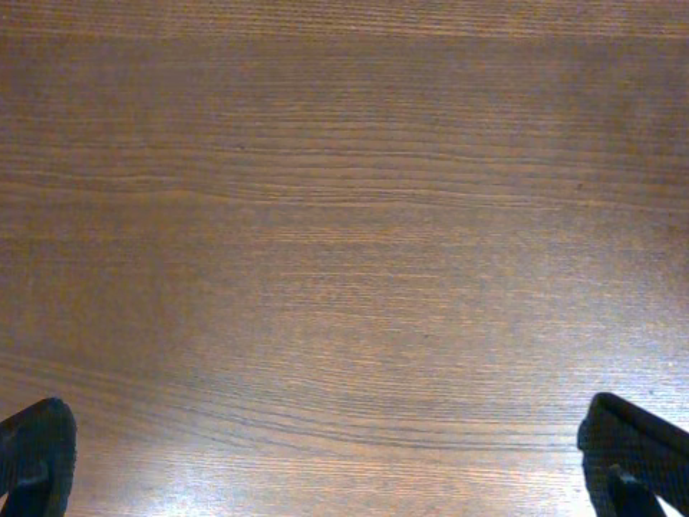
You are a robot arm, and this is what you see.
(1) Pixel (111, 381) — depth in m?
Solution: 0.331
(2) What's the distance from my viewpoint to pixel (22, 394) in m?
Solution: 0.337
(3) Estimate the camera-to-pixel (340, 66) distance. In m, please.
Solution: 0.294
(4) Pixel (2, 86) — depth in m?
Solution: 0.314
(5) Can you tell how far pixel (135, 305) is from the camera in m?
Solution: 0.323
